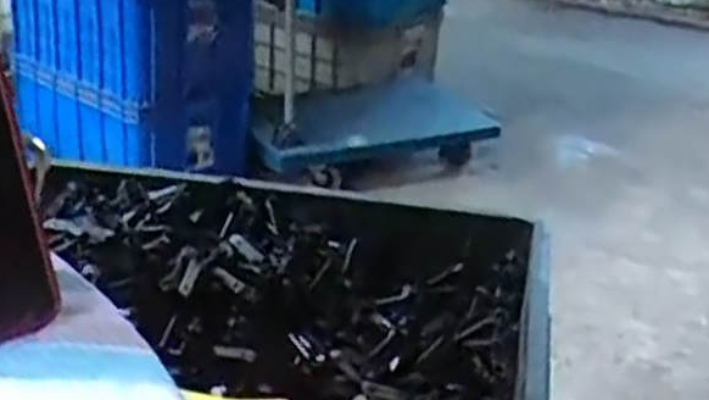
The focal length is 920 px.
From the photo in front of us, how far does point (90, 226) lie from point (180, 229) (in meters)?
0.10

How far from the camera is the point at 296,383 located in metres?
0.89

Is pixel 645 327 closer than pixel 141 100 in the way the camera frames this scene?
Yes

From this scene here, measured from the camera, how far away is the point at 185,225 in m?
1.00

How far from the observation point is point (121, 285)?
0.88 m

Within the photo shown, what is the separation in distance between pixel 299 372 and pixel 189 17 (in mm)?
1596

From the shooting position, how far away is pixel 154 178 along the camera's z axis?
105.3cm

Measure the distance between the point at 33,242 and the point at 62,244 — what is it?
46.6 centimetres

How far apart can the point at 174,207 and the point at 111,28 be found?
4.852ft

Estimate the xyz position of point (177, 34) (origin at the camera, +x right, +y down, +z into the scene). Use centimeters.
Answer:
(-45.4, -42.3, 232.6)

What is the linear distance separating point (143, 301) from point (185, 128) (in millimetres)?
1579

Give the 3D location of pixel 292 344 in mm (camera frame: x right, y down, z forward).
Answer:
(-62, 144, 918)

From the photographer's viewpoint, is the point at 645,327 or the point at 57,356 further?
the point at 645,327

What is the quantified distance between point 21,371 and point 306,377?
500mm

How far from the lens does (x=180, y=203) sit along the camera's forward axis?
102.6 cm

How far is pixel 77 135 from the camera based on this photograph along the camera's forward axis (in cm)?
256.2

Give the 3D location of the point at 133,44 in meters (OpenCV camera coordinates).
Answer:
(-0.566, -0.398, 2.318)

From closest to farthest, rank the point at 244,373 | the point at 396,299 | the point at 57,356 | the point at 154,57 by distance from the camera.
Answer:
the point at 57,356 → the point at 244,373 → the point at 396,299 → the point at 154,57

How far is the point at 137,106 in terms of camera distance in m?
2.33

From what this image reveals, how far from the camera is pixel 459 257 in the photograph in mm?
976

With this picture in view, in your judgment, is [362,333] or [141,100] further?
[141,100]

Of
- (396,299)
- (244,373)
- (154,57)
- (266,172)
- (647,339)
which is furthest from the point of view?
(266,172)

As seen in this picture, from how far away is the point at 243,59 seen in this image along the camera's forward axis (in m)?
2.42
